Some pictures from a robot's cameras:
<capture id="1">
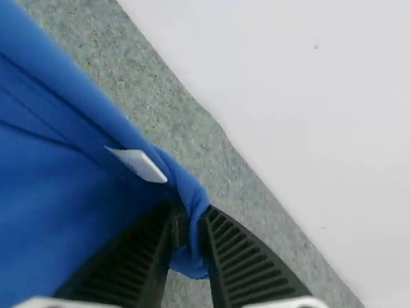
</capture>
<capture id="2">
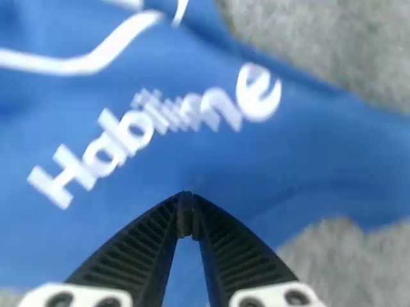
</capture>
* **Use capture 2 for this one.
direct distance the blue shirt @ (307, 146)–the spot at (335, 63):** 4.1 cm
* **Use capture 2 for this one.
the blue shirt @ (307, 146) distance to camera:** 13.8 cm
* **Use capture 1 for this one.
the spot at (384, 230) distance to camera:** 37.3 cm
